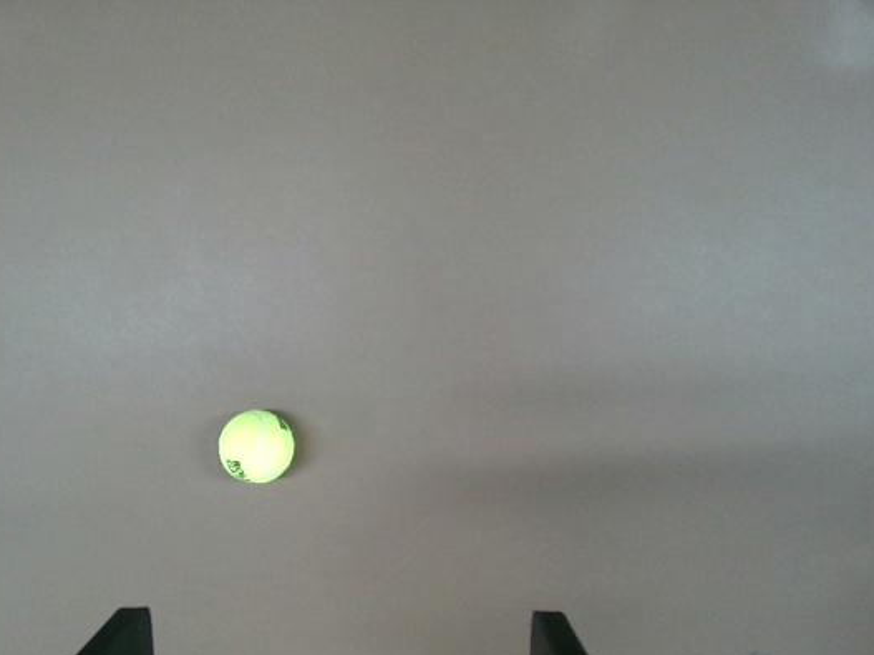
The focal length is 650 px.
<question>Quick one: depth of the tennis ball at (256, 443)?
A: 88.1 centimetres
B: 38.1 centimetres
C: 57.9 centimetres
D: 134.0 centimetres</question>
<answer>C</answer>
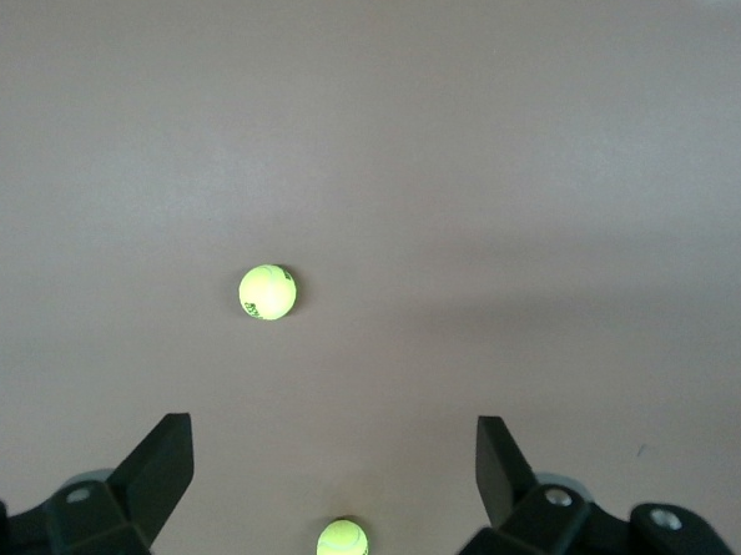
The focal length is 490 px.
<question>Quick one: depth of the tennis ball at (267, 289)?
A: 57.8 centimetres
B: 26.5 centimetres</question>
<answer>A</answer>
